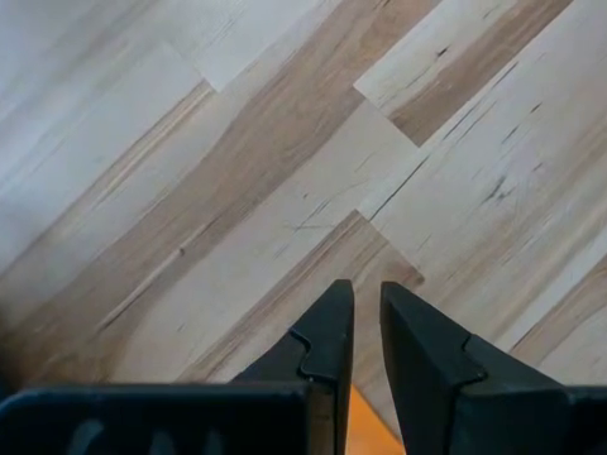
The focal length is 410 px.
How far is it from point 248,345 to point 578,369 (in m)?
0.14

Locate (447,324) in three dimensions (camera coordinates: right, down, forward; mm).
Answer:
(28, 19, 78)

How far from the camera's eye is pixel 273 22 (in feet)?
0.66

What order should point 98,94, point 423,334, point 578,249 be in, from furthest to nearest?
point 98,94
point 578,249
point 423,334

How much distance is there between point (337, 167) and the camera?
18.4 centimetres

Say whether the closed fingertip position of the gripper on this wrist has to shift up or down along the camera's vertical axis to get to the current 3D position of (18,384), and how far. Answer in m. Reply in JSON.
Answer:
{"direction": "down", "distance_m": 0.052}

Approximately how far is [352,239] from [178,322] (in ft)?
0.28

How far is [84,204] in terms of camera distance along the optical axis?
7.98 inches

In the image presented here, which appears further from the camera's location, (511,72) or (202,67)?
(202,67)

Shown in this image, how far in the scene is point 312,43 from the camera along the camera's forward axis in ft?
0.64

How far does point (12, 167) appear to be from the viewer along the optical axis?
0.21m

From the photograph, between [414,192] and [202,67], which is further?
[202,67]

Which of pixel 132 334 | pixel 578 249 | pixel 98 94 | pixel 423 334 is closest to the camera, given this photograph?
pixel 423 334

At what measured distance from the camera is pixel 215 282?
18.6cm

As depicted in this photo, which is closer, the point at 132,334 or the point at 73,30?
the point at 132,334

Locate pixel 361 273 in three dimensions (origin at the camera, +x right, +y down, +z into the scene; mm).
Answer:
(25, 20, 175)

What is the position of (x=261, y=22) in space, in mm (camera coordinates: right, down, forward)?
(-20, -100, 201)

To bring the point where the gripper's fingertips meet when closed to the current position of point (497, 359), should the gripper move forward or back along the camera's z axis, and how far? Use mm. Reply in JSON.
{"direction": "back", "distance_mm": 45}

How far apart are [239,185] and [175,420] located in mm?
160

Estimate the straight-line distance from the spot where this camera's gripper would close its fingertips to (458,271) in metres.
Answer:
0.08

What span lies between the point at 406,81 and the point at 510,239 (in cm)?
8.4

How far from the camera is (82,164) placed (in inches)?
8.10

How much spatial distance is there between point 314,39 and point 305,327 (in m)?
0.16

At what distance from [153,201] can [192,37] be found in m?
0.08

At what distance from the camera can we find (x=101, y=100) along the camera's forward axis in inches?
8.24

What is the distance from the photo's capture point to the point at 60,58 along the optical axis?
0.712 feet

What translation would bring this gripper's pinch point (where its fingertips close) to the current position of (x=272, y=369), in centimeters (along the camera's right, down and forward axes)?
(-2.3, 0.1, -4.7)
